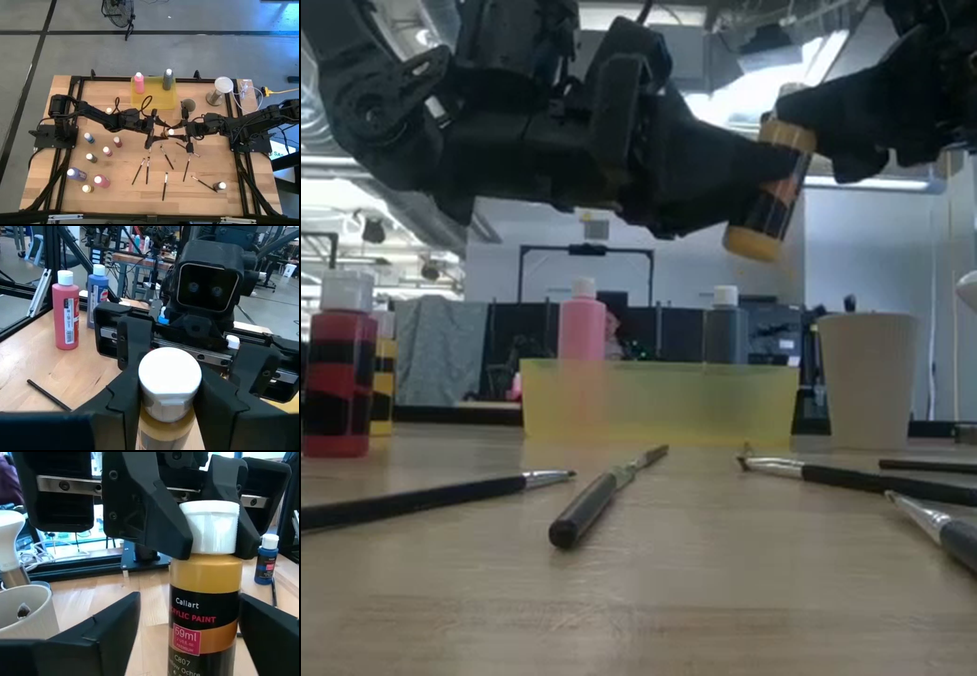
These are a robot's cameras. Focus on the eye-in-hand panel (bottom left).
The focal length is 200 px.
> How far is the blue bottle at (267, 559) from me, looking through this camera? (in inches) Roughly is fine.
14 in.
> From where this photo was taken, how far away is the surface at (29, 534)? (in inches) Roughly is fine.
I'd estimate 73 in.
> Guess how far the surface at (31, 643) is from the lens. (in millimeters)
Its depth is about 37 mm.
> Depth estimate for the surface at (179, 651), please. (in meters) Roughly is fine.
Looks like 0.10 m.
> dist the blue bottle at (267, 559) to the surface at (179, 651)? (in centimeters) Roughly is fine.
That's roughly 35 cm.
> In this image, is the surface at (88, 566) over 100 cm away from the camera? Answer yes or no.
no
